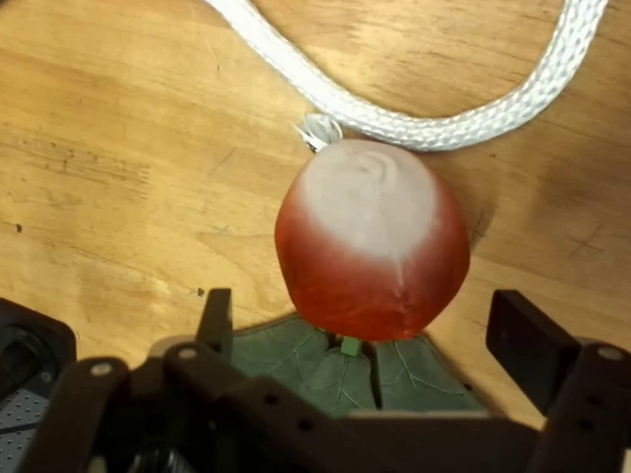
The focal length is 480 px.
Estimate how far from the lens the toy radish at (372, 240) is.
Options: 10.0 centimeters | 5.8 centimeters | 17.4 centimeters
17.4 centimeters
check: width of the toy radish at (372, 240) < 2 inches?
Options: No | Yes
No
